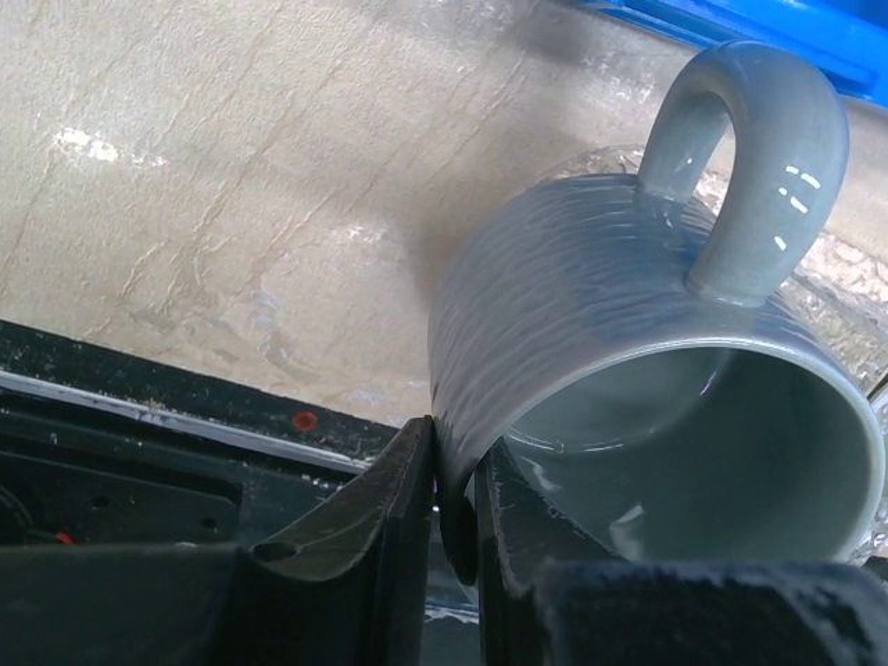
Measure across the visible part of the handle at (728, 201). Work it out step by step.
Actual size: about 4.3 cm
Opposite edges: (693, 291), (788, 52)
Size in pixels = sqrt((788 - 693)^2 + (291 - 52)^2) = 257 px
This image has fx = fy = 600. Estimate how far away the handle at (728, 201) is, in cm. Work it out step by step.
Distance = focal length * actual size / size in pixels = 600 * 4.3 / 257 = 10.0 cm
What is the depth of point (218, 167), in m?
0.185
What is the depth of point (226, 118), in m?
0.179
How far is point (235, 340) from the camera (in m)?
0.217
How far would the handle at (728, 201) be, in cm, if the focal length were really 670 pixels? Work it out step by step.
Distance = focal length * actual size / size in pixels = 670 * 4.3 / 257 = 11.2 cm
